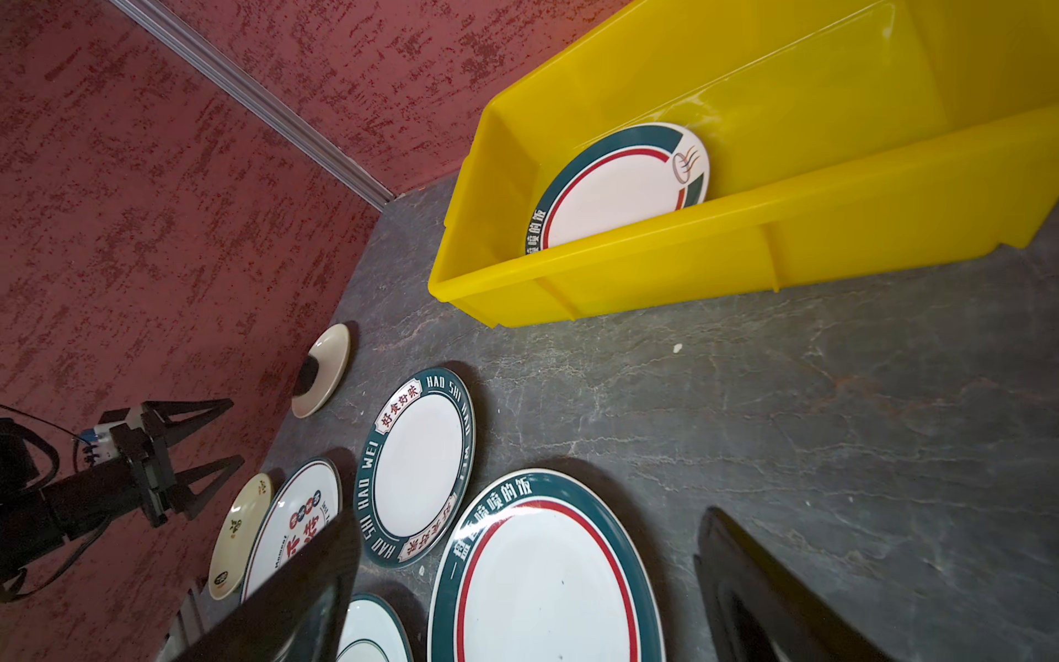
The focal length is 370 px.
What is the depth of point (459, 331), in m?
0.451
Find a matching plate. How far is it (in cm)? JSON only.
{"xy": [621, 188], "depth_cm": 35.6}
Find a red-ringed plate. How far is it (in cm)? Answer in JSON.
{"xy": [545, 574], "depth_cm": 25.9}
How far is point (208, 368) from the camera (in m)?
0.623
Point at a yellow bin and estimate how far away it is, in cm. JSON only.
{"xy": [688, 257], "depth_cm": 23.4}
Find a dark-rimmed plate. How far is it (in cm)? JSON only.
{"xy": [415, 466], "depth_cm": 39.1}
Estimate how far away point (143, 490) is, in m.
0.391
